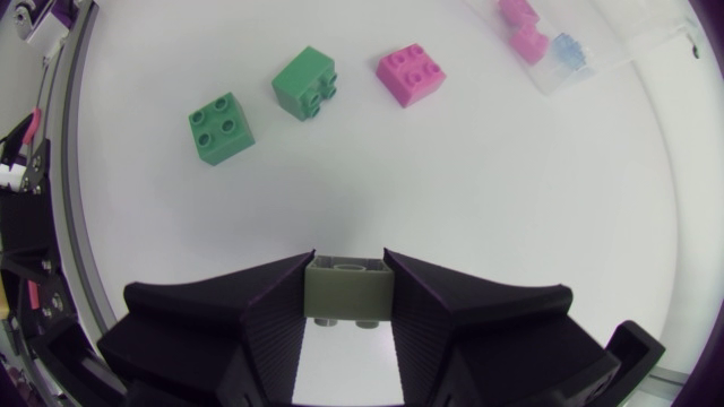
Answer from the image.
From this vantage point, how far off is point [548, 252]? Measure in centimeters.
About 15.4 cm.
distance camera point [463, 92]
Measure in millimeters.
It's roughly 165 mm from the lens.
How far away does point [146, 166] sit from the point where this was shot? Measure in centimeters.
I'd estimate 14.1 cm.
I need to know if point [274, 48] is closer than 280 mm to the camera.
yes
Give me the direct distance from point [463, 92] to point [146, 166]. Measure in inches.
About 9.3 in.
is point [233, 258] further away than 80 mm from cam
yes
